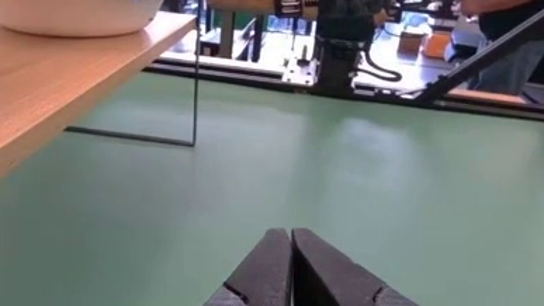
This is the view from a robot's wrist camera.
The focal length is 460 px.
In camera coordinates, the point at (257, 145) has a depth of 57.9 centimeters.
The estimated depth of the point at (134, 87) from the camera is 73.2 centimeters.
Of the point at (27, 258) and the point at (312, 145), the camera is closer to the point at (27, 258).
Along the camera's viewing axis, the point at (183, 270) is 35.3 centimeters out.
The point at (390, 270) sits 38.4 centimeters from the camera.
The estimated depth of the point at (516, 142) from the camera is 68.1 centimeters.
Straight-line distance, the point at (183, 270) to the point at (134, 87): 45.5 centimeters.
